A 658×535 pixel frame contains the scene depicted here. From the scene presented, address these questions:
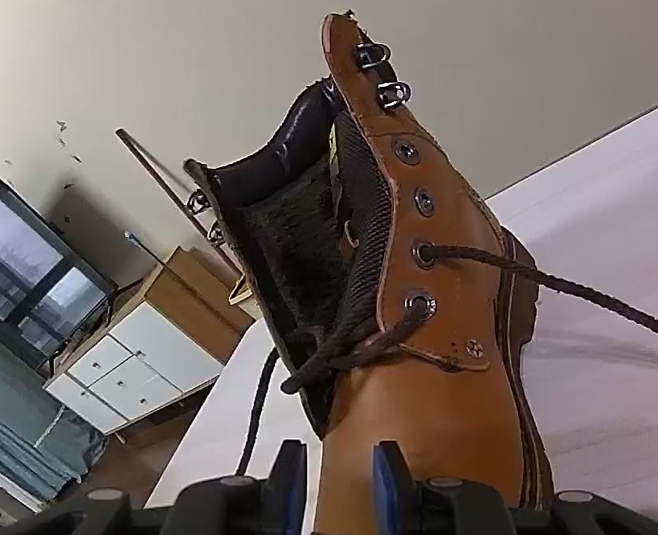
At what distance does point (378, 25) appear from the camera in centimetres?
163.2

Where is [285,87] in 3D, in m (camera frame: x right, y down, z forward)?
(-0.139, -0.580, 1.852)

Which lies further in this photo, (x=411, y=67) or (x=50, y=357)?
(x=50, y=357)

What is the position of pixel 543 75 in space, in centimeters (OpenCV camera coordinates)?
(60.6, -55.9, 157.1)

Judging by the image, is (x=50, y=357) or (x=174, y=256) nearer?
(x=174, y=256)

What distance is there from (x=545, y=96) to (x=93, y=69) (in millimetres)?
1571

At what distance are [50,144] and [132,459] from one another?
1.810 m

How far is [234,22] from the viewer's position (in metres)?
1.753

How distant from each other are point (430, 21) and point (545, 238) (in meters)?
1.377

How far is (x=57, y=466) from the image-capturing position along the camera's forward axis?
3612 millimetres

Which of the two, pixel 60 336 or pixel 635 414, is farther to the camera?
pixel 60 336

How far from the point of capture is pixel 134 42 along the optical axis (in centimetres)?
190.3

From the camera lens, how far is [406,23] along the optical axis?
160.1 cm

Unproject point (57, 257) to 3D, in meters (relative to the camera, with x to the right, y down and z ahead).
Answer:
(-1.358, -0.073, 2.776)

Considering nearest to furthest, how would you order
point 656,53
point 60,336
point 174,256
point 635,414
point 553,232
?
point 635,414 → point 553,232 → point 656,53 → point 174,256 → point 60,336

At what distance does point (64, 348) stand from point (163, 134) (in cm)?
180.2

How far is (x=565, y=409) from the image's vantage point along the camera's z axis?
0.849 feet

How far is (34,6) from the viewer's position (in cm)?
190.2

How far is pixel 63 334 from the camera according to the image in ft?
10.536

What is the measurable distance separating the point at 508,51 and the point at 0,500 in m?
4.197

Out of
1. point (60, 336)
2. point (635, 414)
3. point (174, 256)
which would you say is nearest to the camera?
point (635, 414)

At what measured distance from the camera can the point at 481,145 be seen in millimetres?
1781

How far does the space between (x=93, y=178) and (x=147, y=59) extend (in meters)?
0.683
